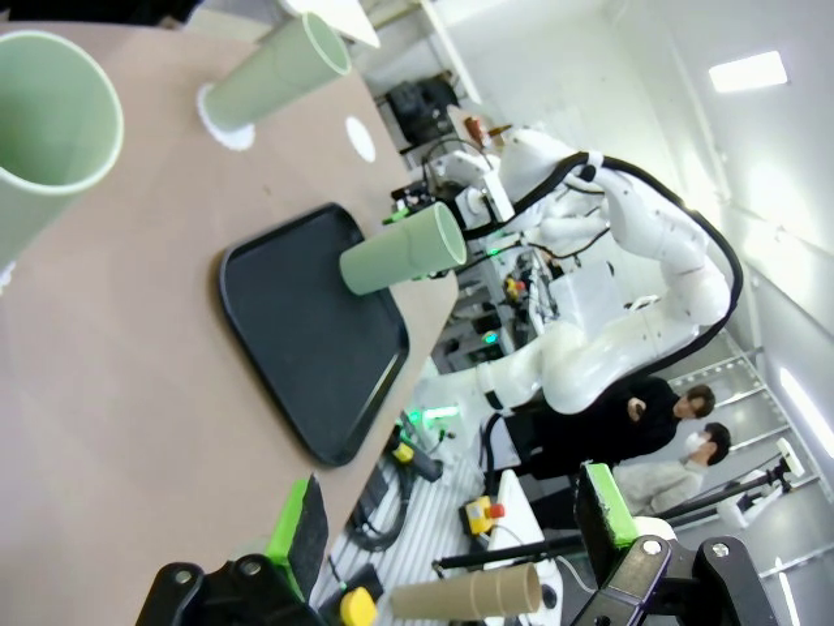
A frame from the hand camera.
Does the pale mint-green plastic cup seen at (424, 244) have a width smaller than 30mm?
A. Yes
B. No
B. No

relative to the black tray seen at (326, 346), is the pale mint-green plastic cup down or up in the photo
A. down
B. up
B. up

